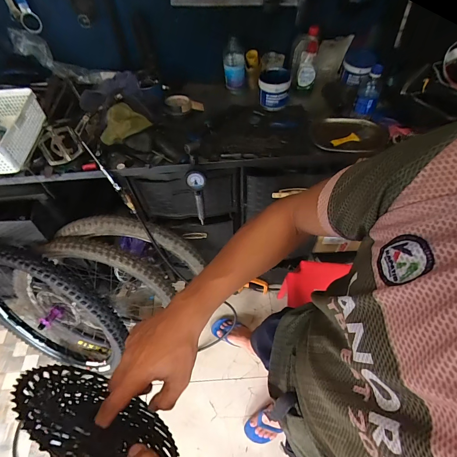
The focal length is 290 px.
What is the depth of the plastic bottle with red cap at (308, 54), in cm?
95.0
